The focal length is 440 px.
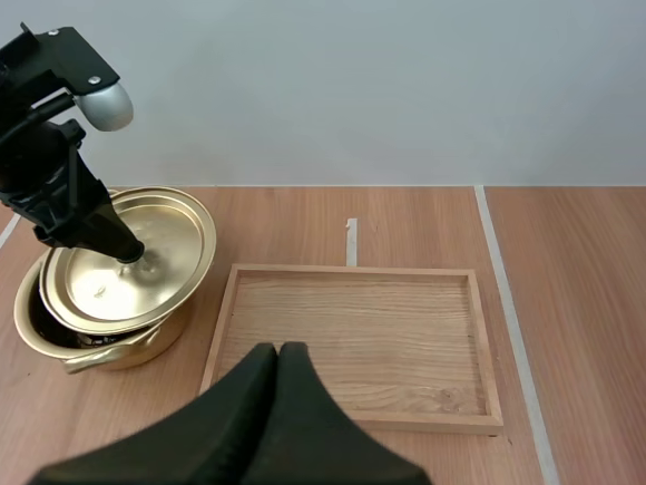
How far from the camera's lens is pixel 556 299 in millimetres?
448

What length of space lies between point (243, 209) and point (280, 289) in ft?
0.474

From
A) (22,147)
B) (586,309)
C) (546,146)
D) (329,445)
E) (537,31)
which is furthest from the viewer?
(546,146)

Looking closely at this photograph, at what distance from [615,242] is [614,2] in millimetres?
251

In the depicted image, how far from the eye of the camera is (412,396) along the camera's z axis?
38.6 centimetres

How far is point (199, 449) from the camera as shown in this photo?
60 mm

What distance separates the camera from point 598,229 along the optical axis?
50.4 centimetres

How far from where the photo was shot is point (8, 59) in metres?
0.285

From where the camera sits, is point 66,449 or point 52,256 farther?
point 52,256

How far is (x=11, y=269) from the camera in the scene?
0.522 meters

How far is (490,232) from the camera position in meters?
0.512

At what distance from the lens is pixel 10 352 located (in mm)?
449

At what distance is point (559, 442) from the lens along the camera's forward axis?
0.361 m

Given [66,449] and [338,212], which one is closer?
[66,449]

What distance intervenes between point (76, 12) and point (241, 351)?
36.9 cm

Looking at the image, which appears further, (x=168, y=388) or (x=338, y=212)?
(x=338, y=212)

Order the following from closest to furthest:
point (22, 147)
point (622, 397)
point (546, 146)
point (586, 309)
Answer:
point (22, 147) < point (622, 397) < point (586, 309) < point (546, 146)

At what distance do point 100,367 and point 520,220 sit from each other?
1.605 ft

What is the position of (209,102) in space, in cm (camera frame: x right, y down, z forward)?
(-12.9, -16.0, 49.4)

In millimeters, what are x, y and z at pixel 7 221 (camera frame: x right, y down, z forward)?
(-420, -28, 576)

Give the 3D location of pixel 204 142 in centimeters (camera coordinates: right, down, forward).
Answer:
(-14.7, -12.5, 53.9)

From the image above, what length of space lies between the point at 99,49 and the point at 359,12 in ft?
0.895

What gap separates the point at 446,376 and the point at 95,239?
32.4 cm
